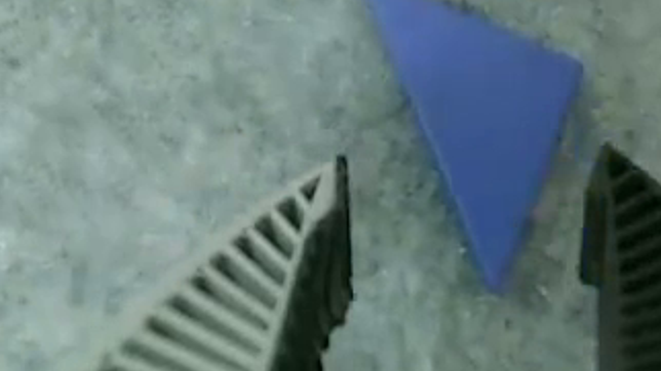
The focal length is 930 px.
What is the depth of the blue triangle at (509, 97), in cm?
18.3
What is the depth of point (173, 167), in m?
0.174
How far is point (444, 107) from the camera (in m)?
0.176
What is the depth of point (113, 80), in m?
0.176
